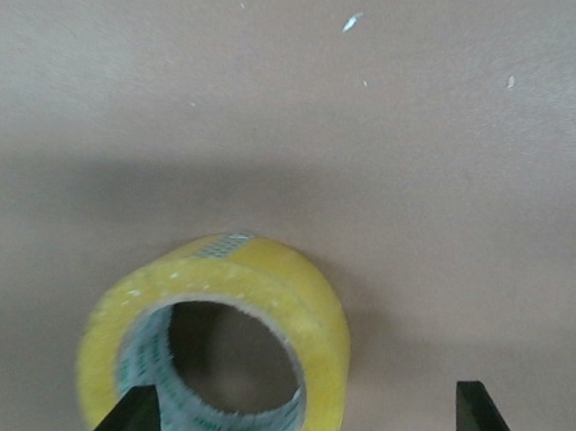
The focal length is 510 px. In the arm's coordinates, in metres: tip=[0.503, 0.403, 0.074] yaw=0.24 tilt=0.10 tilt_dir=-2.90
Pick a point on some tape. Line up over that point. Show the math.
Tape: pixel (215, 370)
Going straight down, the gripper lands at: (320, 356)
Offset right in the image: about -0.057 m
Offset up in the image: about -0.026 m
Image right, in the arm's axes = (cos(yaw), sin(yaw)) = (cos(0.24), sin(0.24)) = (0.971, 0.238)
Image up, in the arm's axes = (-sin(yaw), cos(yaw)) = (-0.238, 0.971)
Move = offset right * image right + offset up * image up = -0.057 * (0.971, 0.238) + (-0.026) * (-0.238, 0.971) = (-0.049, -0.039) m
New position = tip + move = (0.503, 0.403) + (-0.049, -0.039) = (0.454, 0.364) m
Length of the move = sqrt((-0.049)^2 + (-0.039)^2) = 0.063 m
Lined up to begin with (within 0.02 m)? 0.063 >= 0.02, so no
